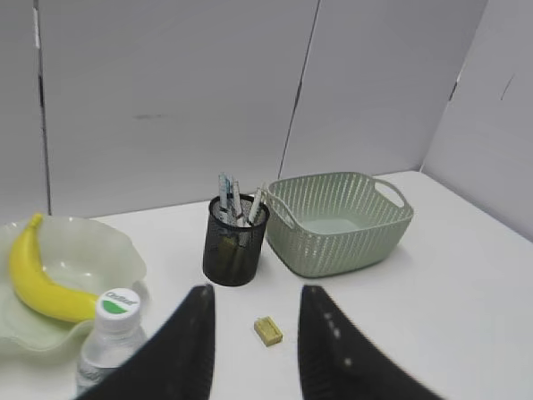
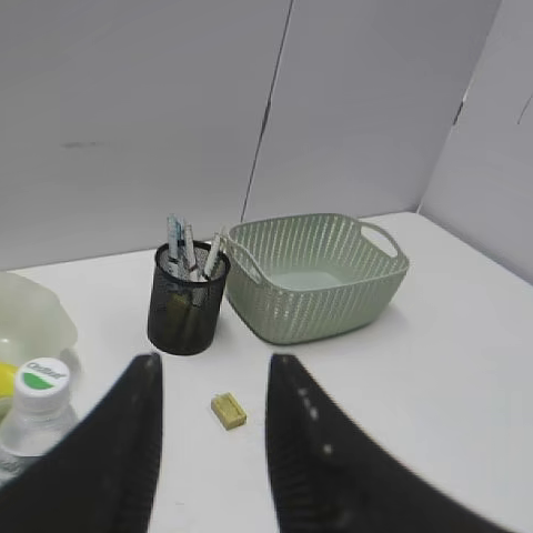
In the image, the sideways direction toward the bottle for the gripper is left.
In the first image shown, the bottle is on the left.
